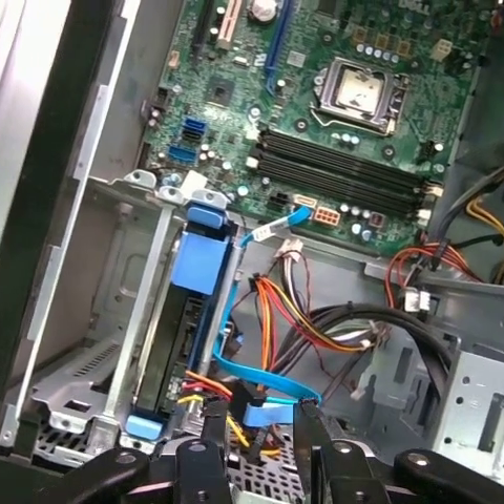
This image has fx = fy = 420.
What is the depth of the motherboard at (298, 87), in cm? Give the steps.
Actual size ≈ 25.1 cm
Opposite edges: (171, 48), (458, 136)
Size in pixels = sqrt((458 - 171)^2 + (136 - 48)^2) = 300 px
Depth = focal length * actual size / size in pixels = 420 * 25.1 / 300 = 35.1 cm
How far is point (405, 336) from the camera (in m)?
0.303
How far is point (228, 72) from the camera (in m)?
0.343
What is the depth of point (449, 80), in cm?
34.5
